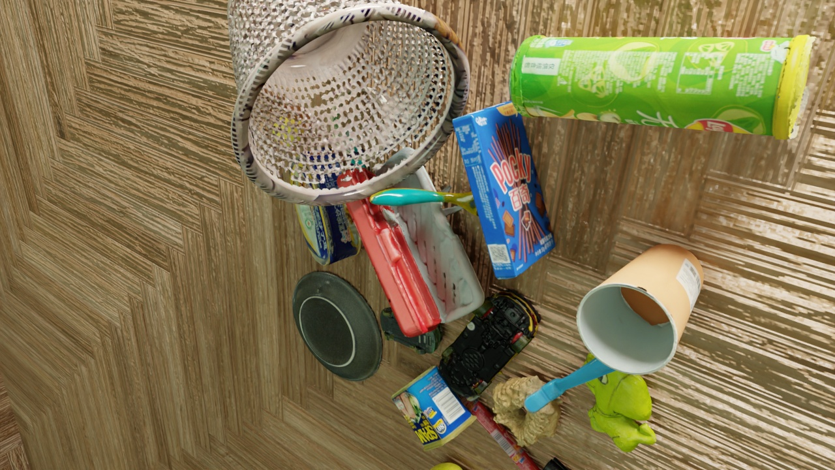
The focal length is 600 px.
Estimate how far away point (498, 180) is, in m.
0.567
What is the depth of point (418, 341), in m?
0.747
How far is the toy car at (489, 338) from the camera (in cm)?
69.2
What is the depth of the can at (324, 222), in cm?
76.8
